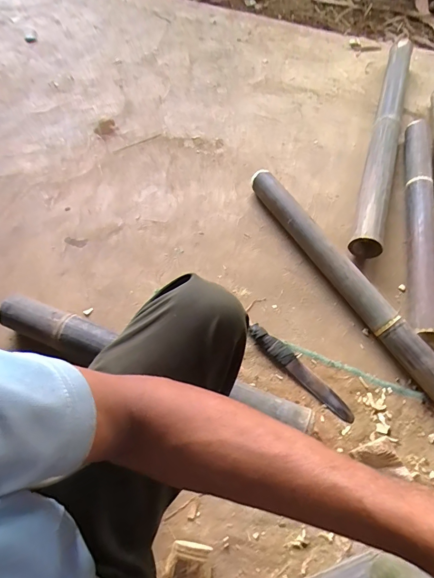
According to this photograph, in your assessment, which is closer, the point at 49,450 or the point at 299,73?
the point at 49,450

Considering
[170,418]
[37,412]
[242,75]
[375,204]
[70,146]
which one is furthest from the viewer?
[242,75]

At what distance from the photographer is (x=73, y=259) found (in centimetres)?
80.3

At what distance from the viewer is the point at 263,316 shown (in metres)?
0.77

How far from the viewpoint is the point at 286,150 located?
1004mm

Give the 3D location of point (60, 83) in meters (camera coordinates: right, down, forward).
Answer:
(-0.455, -0.598, 1.025)

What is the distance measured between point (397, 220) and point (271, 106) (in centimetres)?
53.1

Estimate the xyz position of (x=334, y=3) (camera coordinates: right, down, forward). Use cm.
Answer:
(57.6, -140.2, 173.3)

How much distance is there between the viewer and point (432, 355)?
0.67 metres

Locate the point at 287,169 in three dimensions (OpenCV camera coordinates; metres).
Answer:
(0.195, -0.332, 0.977)

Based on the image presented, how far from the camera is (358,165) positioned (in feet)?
3.11

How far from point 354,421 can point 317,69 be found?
113.2cm

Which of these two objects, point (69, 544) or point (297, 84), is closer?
point (69, 544)

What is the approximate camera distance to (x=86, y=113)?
1061 mm

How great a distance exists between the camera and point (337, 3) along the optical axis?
5.699ft

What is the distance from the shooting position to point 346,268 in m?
0.75

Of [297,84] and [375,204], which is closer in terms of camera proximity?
[375,204]

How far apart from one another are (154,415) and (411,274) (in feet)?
2.33

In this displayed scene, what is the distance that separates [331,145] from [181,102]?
46.7 centimetres

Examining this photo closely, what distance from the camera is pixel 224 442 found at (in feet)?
0.85

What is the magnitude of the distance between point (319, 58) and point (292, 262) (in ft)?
2.80

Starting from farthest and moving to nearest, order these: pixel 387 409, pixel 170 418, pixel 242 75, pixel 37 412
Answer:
pixel 242 75
pixel 387 409
pixel 170 418
pixel 37 412

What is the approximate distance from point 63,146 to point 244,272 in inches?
25.01
